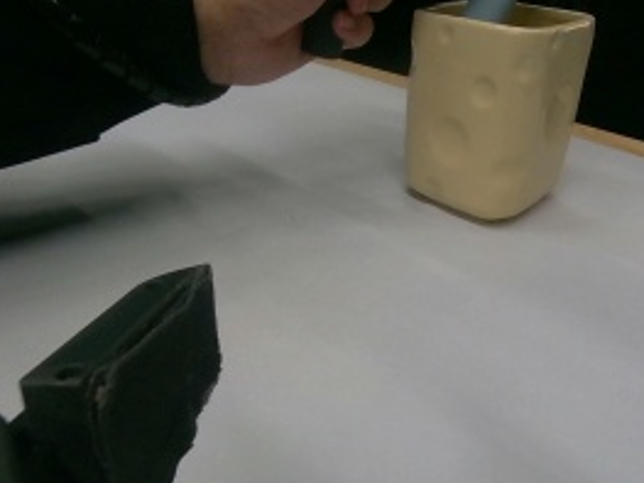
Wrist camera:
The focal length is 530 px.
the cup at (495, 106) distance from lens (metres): 0.279
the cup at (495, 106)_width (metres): 0.094
